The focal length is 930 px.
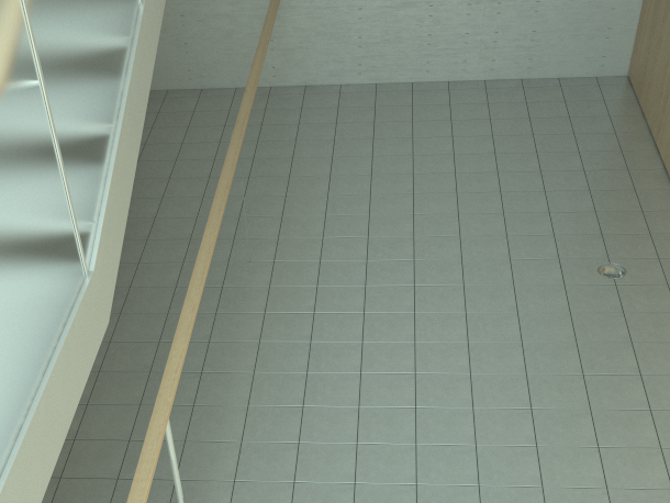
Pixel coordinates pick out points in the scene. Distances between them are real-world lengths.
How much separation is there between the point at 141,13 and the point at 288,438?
2170 mm

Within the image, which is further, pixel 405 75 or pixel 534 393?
pixel 405 75

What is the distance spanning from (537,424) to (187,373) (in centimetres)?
209

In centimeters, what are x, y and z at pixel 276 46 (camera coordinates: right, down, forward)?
(-55, -173, 940)

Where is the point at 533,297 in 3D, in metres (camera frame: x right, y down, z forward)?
(1.28, 0.30, 6.36)

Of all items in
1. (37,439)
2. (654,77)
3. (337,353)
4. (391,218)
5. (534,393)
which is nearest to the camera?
(37,439)

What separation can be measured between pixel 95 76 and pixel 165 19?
577 centimetres

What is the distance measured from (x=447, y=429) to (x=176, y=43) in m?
5.43

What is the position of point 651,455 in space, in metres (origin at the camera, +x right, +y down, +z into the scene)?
(1.69, 1.05, 5.00)

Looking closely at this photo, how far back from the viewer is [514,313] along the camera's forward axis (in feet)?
20.3

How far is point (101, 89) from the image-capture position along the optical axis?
12.5ft

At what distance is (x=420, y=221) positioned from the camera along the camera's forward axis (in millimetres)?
7273

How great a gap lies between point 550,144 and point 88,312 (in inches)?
221

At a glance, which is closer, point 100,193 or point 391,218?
point 100,193

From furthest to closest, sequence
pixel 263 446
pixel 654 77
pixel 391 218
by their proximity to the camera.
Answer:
pixel 654 77 → pixel 391 218 → pixel 263 446

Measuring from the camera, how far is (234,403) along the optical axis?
547 cm

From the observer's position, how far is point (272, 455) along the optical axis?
5.06 m

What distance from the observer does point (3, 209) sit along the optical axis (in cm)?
275

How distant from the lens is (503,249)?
6.88 meters

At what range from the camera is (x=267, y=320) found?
622 centimetres

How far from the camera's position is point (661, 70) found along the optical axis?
8.25 metres

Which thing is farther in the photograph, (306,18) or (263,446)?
(306,18)

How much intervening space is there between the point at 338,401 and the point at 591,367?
4.94 feet
